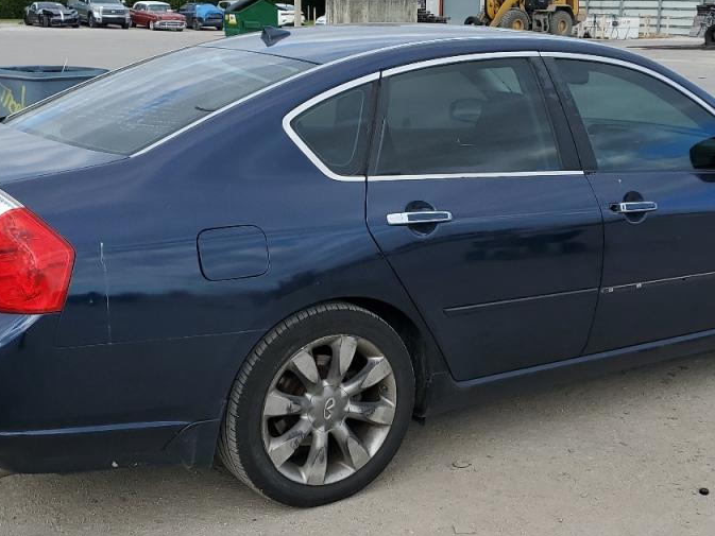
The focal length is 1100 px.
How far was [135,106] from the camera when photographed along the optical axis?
402 centimetres

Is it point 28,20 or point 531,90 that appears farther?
point 28,20

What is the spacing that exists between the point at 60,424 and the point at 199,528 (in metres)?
0.64

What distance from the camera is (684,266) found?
14.5 ft

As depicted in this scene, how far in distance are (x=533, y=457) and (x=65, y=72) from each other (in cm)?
545

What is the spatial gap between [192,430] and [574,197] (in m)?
1.67

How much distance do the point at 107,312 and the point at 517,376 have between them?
1.62 meters

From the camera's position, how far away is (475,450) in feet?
13.9

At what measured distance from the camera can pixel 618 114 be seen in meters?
4.40

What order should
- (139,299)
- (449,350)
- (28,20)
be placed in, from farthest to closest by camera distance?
(28,20) → (449,350) → (139,299)

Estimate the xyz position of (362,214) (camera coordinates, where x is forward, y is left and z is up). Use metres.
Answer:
(3.62, -0.02, 0.17)

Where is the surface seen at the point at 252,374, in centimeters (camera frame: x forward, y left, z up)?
(345, 33, -33)

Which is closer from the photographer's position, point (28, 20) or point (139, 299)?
point (139, 299)

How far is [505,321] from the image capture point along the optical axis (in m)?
3.97

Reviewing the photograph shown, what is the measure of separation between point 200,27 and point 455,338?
55236mm

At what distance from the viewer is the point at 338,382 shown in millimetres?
3646

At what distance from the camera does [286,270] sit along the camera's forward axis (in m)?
3.43

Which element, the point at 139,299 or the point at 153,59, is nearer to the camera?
the point at 139,299

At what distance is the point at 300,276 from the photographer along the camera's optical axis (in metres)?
3.45

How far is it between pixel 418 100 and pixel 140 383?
1413 mm

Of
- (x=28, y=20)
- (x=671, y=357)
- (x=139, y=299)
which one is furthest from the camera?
(x=28, y=20)

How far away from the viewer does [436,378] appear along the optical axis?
3.90 meters

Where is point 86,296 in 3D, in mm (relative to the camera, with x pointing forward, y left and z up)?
(3182, 773, -82)
